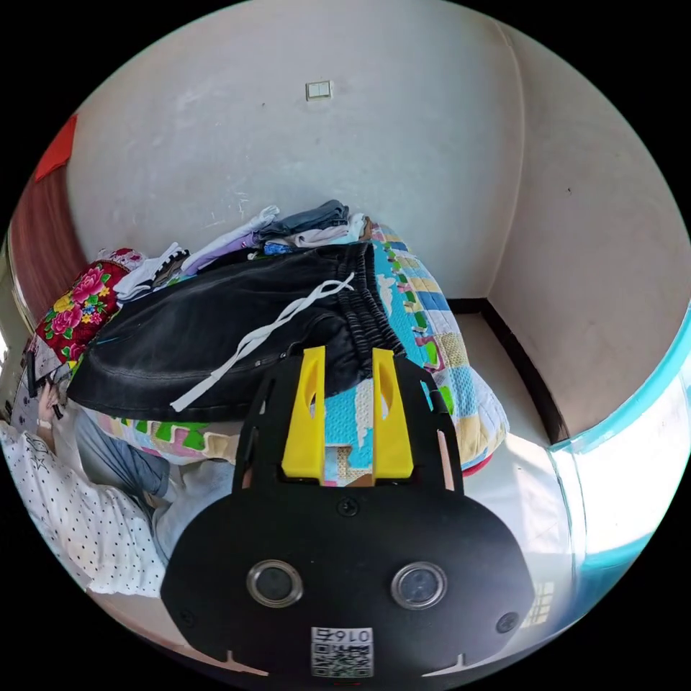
point column 509, row 279 or point column 224, row 254 farther away: point column 509, row 279
camera depth of point column 437, row 211 (centimetres): 83
camera-to-point column 489, row 281 distance (centimetres): 115
point column 443, row 364 depth estimate (centimetres): 28
point column 207, row 264 camera distance (centimetres): 66
